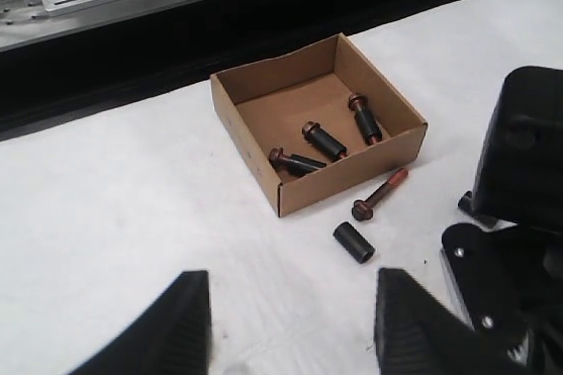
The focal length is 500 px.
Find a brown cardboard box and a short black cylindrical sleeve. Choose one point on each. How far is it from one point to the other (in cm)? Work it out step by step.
Brown cardboard box: pixel (352, 166), depth ~ 43.1 cm
Short black cylindrical sleeve: pixel (354, 241), depth ~ 40.7 cm
Difference in the image plane ~ 6.1 cm
Depth difference = 43.1 - 40.7 = 2.4 cm
Distance = sqrt(difference in the image plane**2 + depth difference**2) = sqrt(6.1**2 + 2.4**2) = 6.6 cm
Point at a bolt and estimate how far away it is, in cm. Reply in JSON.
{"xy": [379, 195], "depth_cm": 44.1}
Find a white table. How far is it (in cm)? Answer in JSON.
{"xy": [115, 233], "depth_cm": 42.7}
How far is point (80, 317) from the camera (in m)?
0.381
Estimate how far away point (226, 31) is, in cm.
59.2
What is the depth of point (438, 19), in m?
0.622
